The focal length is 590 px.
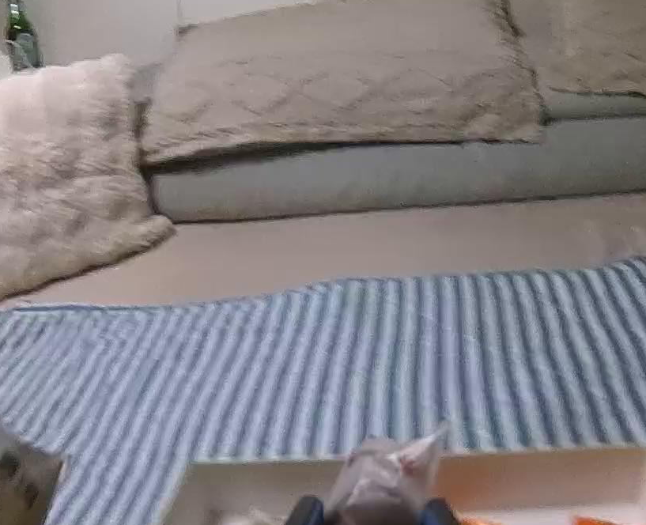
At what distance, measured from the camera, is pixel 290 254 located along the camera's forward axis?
870 millimetres

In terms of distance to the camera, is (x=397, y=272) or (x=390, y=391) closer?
(x=390, y=391)

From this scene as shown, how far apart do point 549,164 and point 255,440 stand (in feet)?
2.31

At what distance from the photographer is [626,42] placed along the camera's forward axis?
35.91 inches

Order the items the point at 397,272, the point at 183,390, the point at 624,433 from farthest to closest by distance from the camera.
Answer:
the point at 397,272
the point at 183,390
the point at 624,433

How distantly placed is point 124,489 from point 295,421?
0.16m

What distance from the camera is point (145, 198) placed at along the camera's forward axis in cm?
101.2

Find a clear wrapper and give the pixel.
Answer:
(382, 481)

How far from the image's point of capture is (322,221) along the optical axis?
98.8 centimetres

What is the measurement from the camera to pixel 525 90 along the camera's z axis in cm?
94.7

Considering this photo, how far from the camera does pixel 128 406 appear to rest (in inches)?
21.99

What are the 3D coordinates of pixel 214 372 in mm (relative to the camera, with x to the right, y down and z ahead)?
(-112, 109, 588)

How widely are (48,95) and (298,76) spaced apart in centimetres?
42.8

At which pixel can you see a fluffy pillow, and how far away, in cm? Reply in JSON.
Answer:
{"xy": [39, 173], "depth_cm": 85.9}

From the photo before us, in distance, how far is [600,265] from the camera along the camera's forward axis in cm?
69.7

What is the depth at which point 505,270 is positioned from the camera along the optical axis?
72.1 centimetres

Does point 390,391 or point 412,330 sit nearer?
point 390,391

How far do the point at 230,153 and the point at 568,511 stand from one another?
84.1cm

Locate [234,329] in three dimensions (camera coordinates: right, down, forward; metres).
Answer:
(-0.100, 0.073, 0.655)
